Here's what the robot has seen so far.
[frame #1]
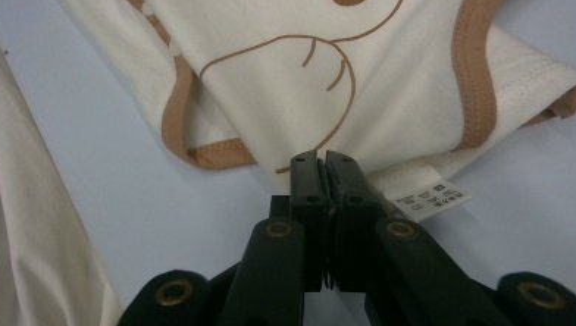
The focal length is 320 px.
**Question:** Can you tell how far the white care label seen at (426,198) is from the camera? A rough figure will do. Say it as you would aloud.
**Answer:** eighty-three millimetres

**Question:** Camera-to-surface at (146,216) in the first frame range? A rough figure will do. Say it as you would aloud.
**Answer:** one hundred fourteen millimetres

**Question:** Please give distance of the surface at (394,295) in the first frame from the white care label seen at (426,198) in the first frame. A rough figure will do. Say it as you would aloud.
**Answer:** thirty-two millimetres

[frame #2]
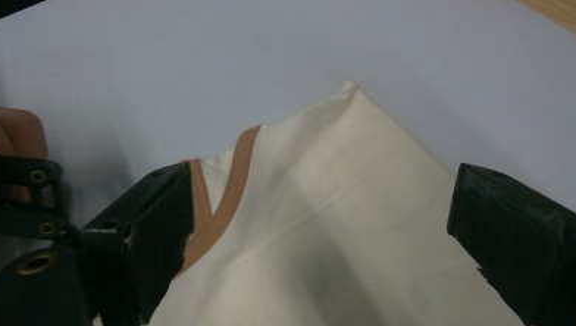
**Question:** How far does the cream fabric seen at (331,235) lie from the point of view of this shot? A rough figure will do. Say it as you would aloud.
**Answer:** one hundred sixty-one millimetres

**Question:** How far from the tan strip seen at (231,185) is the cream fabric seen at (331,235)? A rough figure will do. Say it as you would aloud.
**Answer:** sixty-three millimetres

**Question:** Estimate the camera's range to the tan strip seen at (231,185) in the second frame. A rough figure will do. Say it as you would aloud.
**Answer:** one hundred eighty-two millimetres

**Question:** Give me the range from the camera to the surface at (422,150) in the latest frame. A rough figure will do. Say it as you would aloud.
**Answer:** one hundred seventy-six millimetres

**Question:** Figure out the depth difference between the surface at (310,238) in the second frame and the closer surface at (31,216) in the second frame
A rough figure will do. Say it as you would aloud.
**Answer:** forty-one millimetres

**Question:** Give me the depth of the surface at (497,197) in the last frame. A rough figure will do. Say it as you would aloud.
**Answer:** seventy-six millimetres

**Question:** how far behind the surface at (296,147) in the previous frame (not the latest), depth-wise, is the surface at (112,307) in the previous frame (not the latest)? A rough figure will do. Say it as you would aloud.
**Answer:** forty millimetres

